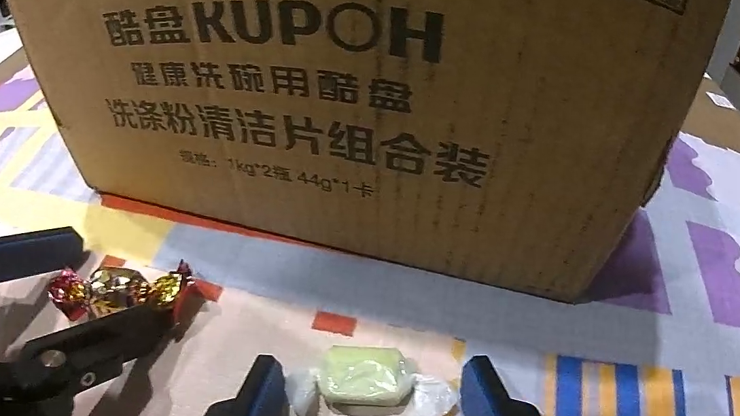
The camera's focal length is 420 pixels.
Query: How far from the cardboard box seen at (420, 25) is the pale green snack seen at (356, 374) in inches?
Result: 3.6
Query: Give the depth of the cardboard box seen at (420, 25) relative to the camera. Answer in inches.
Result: 3.1
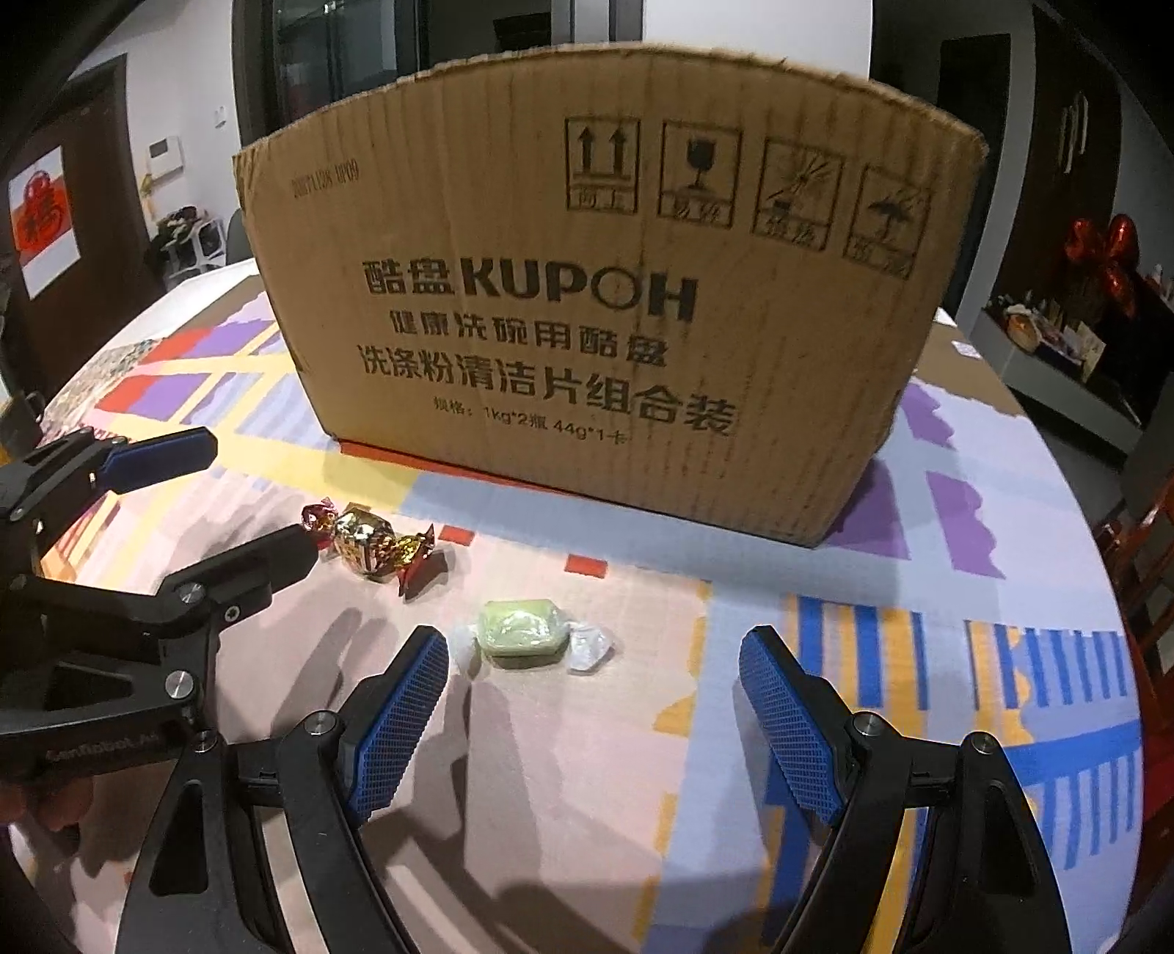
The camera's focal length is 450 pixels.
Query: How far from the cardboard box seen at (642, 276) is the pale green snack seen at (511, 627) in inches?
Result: 4.1
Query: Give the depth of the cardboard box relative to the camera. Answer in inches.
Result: 3.9
